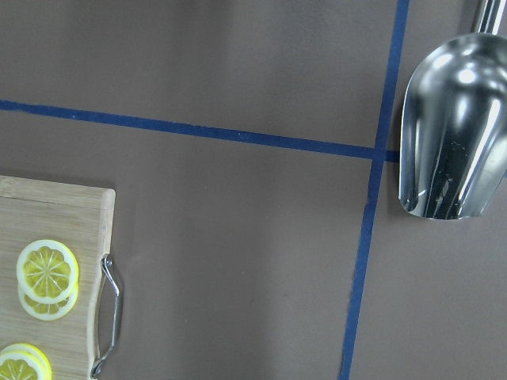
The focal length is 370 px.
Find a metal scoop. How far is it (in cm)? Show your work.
Location: (452, 134)
Edges: (452, 39), (452, 218)
Size in the image = 218 - 39 = 179 px
Physical size: about 14.1 cm
Distance = focal length * physical size / size in the image = 370 * 14.1 / 179 = 29.1 cm
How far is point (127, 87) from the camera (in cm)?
34.5
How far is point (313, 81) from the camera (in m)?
0.327
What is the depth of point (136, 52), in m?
0.343
